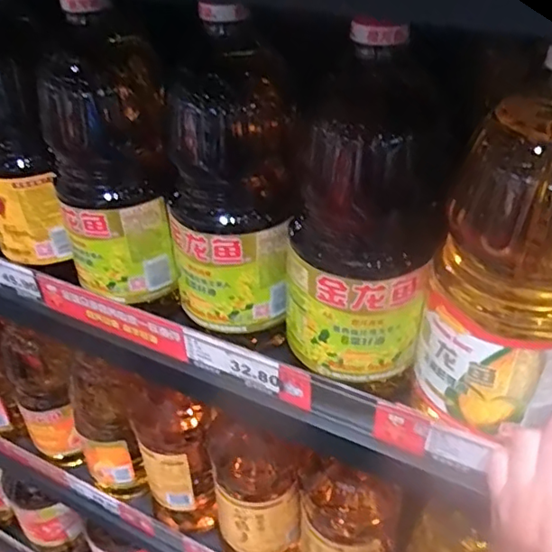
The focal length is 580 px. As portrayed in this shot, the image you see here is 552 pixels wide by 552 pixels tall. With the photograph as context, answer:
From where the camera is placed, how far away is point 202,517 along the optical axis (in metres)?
0.76

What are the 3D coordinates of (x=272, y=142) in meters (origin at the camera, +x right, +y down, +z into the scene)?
(-0.002, -0.097, 0.421)

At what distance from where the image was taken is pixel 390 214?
392 mm

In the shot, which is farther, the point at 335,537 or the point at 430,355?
the point at 335,537

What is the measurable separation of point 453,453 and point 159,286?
28.0cm

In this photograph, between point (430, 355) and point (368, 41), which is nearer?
point (368, 41)

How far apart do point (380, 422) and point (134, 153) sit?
27.8 cm

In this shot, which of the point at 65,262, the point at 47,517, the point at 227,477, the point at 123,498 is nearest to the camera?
the point at 65,262

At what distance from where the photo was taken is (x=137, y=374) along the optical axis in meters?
0.67

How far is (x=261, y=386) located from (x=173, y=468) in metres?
0.27

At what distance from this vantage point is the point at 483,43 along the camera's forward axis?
0.36 metres

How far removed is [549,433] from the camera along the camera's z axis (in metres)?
0.34

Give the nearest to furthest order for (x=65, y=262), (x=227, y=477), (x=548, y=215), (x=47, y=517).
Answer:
(x=548, y=215), (x=65, y=262), (x=227, y=477), (x=47, y=517)

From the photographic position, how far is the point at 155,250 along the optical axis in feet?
1.64

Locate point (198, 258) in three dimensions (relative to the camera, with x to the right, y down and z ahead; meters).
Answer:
(-0.059, -0.014, 0.447)

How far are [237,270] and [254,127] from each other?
0.357 feet

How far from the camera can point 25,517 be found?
103.8 cm

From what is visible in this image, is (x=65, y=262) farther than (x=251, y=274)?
Yes

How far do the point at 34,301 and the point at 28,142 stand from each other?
0.16m

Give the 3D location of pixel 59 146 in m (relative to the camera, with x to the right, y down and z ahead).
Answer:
(-0.171, -0.102, 0.457)

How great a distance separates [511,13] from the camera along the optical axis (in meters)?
0.35

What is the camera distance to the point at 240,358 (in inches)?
18.59

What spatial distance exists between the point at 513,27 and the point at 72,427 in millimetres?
714
